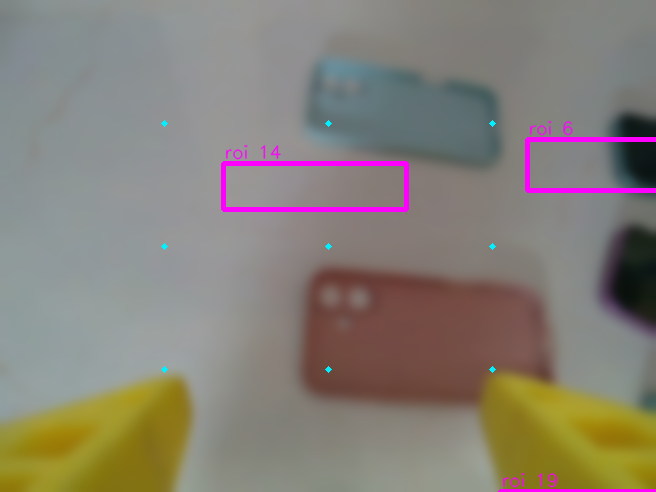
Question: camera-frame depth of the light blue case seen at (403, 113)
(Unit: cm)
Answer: 31.1 centimetres.

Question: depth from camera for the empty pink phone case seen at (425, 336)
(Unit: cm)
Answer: 24.3 centimetres.

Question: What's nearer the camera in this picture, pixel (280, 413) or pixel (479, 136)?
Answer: Pixel (280, 413).

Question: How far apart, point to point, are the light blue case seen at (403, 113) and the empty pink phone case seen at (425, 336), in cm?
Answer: 17.1 centimetres.

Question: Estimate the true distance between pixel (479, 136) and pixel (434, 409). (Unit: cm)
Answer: 20.4 centimetres.

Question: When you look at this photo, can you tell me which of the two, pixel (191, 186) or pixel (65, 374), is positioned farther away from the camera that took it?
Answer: Pixel (191, 186).

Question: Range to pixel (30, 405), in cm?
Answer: 20.9 centimetres.

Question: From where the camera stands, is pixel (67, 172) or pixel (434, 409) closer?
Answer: Pixel (434, 409).

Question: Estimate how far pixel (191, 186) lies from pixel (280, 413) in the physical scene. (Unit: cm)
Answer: 15.6 centimetres.

